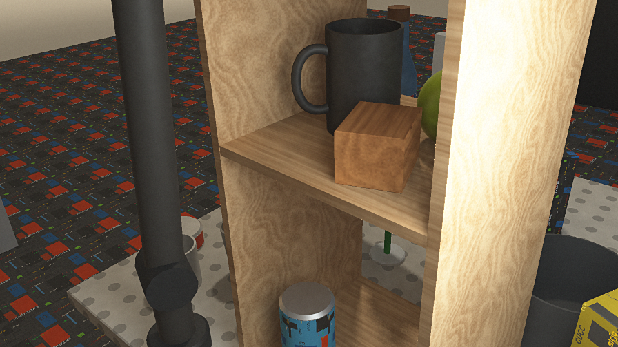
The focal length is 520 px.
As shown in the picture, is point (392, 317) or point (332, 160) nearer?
point (332, 160)

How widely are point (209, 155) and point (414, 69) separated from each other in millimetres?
2081

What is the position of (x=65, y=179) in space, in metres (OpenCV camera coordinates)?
(-1.172, 0.028, 2.505)

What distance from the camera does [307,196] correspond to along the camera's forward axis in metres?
0.663

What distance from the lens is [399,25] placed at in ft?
1.690

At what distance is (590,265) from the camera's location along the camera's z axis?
0.760 metres

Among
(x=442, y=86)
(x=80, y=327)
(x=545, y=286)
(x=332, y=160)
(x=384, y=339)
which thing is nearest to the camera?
(x=442, y=86)

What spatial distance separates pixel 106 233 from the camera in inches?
81.99

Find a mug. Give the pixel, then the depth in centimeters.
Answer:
[354,67], 49.0 centimeters

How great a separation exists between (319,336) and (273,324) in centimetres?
11.5

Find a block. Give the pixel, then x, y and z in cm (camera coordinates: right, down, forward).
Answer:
(377, 146), at (5.5, -2.2, 42.0)

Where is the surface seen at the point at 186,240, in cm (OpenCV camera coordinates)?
(-19.7, 10.8, 83.7)

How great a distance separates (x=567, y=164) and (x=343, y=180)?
1.829 feet

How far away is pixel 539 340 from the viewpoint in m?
0.671

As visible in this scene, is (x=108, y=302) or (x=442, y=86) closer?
(x=442, y=86)

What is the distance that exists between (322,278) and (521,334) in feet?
0.883

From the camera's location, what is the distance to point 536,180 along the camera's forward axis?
0.495 meters

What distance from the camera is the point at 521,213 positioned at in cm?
49.0

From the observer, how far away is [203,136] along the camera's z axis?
114.21 inches
